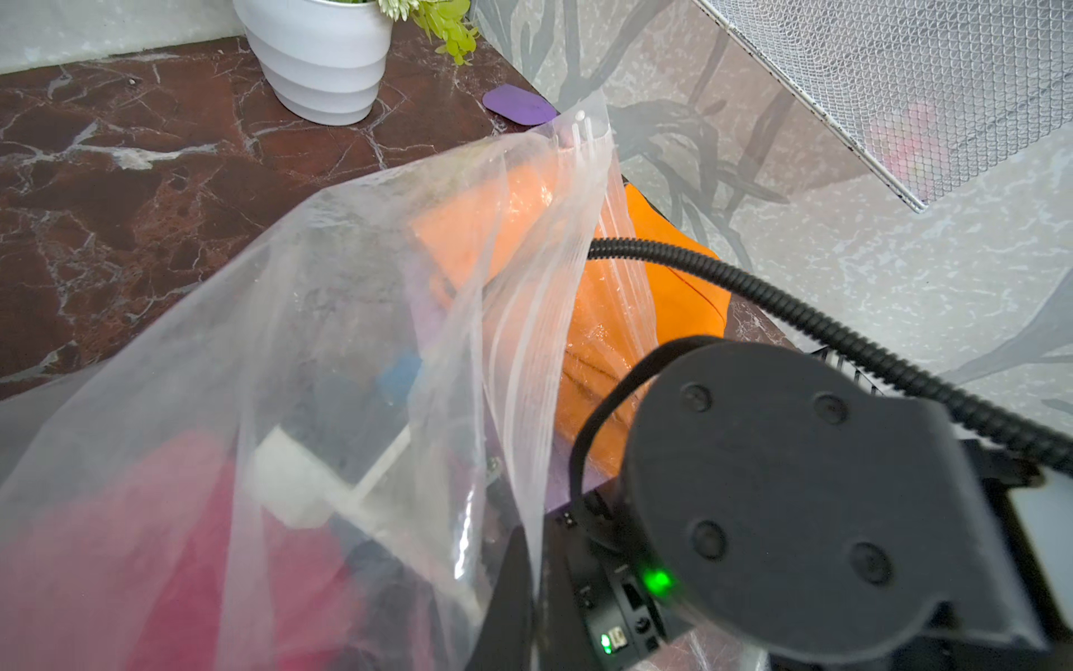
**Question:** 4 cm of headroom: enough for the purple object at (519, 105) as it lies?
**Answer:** yes

